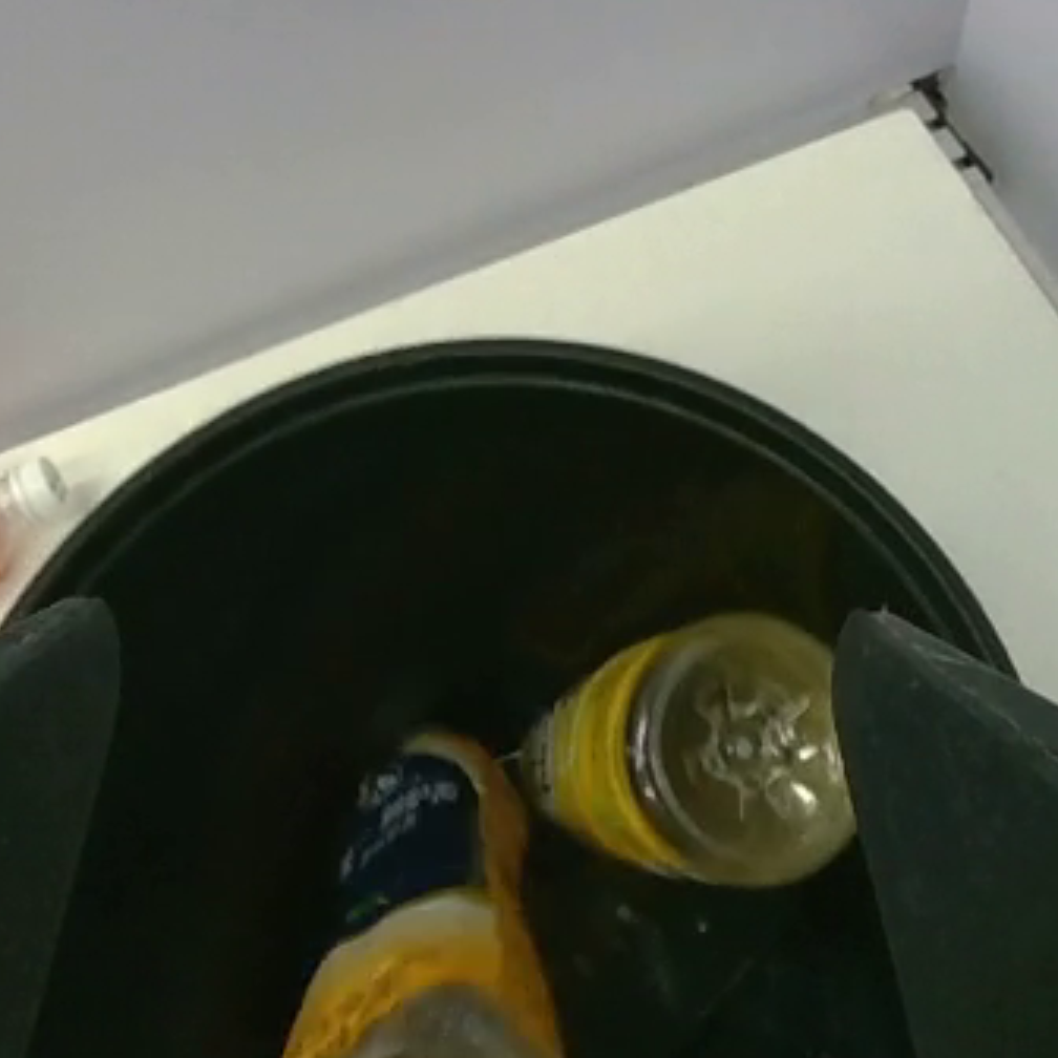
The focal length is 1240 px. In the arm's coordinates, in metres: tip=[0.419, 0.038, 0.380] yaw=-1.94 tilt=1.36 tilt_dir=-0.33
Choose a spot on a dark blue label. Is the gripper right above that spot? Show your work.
Dark blue label: pixel (410, 845)
Spot straight below the gripper: (650, 962)
Gap right in the image ~ -0.060 m
Gap up in the image ~ 0.020 m
Image right, in the arm's axes = (cos(yaw), sin(yaw)) = (cos(-1.94), sin(-1.94)) = (-0.361, -0.933)
Image up, in the arm's axes = (-sin(yaw), cos(yaw)) = (0.933, -0.361)
Move = gap right * image right + gap up * image up = -0.060 * (-0.361, -0.933) + 0.020 * (0.933, -0.361) = (0.040, 0.049) m
Target = tip + move = (0.419, 0.038) + (0.040, 0.049) = (0.459, 0.087) m
Distance to move = sqrt(0.040**2 + 0.049**2) = 0.063 m
Lined up (within 0.02 m)? 0.063 >= 0.02, so no
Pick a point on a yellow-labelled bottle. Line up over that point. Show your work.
Yellow-labelled bottle: pixel (710, 741)
Spot straight below the gripper: (650, 962)
Gap right in the image ~ 0.027 m
Gap up in the image ~ 0.033 m
Image right, in the arm's axes = (cos(yaw), sin(yaw)) = (cos(-1.94), sin(-1.94)) = (-0.361, -0.933)
Image up, in the arm's axes = (-sin(yaw), cos(yaw)) = (0.933, -0.361)
Move = gap right * image right + gap up * image up = 0.027 * (-0.361, -0.933) + 0.033 * (0.933, -0.361) = (0.021, -0.037) m
Target = tip + move = (0.419, 0.038) + (0.021, -0.037) = (0.440, 0.001) m
Distance to move = sqrt(0.021**2 + (-0.037)**2) = 0.043 m
Lined up before moving (within 0.02 m)? 0.043 >= 0.02, so no
